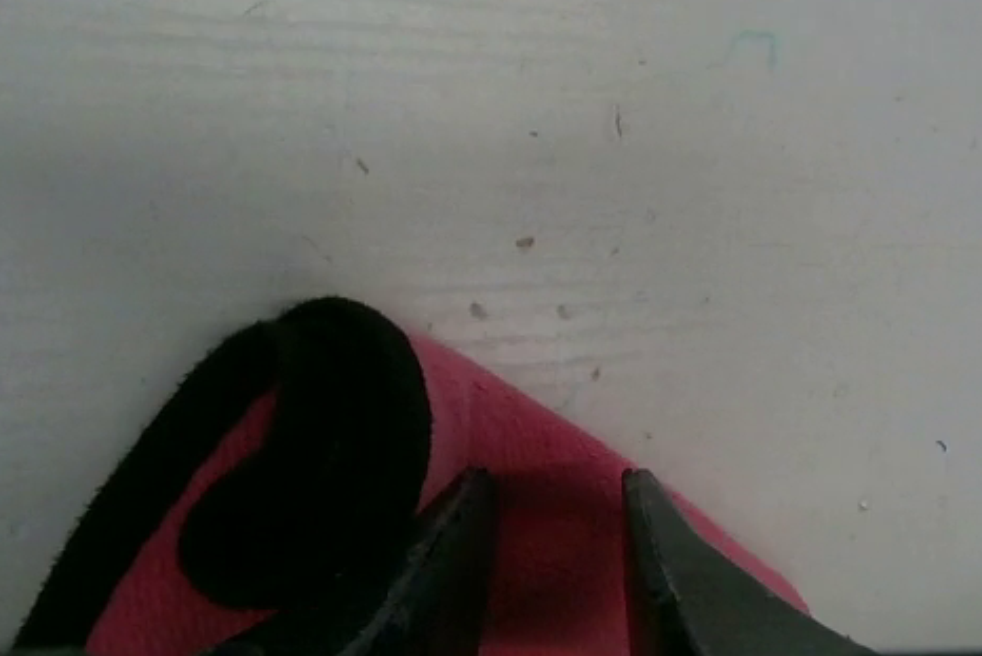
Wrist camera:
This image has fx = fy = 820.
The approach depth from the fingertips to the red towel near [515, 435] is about 8 mm.
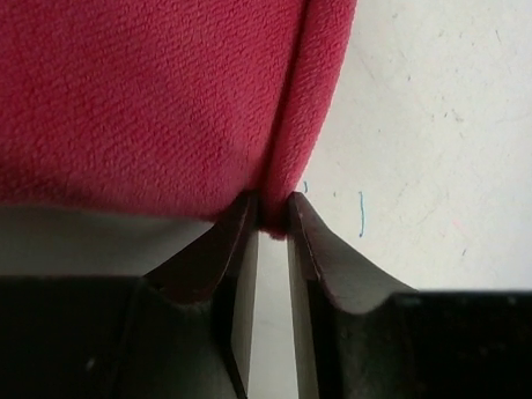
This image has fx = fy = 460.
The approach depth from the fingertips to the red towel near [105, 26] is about 8 mm.
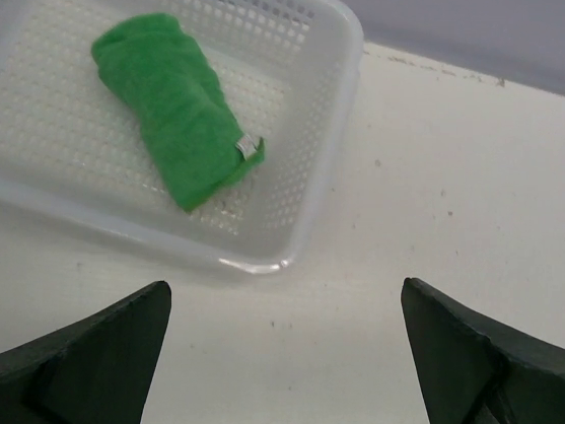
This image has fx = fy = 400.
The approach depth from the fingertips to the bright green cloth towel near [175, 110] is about 210 mm.
